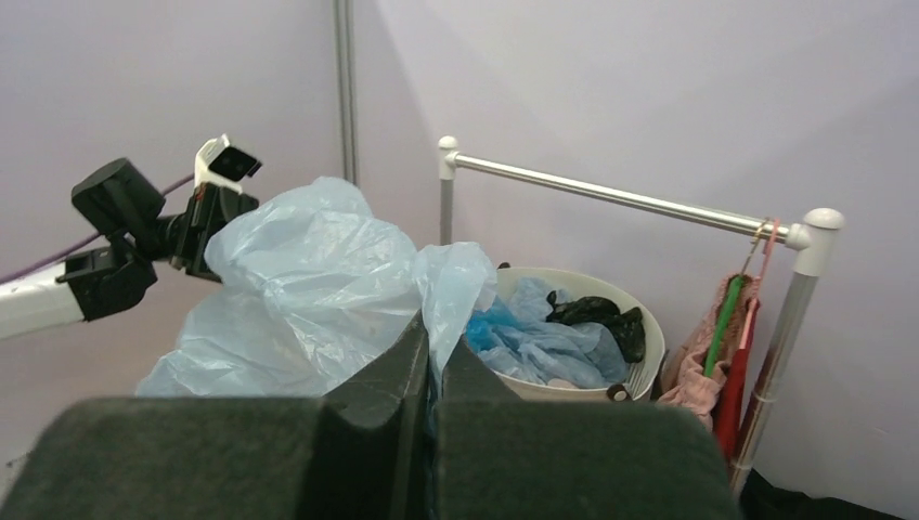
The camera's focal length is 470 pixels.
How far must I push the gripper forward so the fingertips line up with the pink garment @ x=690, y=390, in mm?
Approximately 109 millimetres

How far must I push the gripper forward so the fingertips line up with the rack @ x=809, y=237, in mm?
Approximately 217 millimetres

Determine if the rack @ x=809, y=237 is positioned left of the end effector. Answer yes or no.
No

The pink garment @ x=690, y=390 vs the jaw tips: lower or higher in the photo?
Lower

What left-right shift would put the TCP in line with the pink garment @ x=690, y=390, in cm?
Right 23.0 centimetres

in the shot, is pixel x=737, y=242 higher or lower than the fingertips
Higher

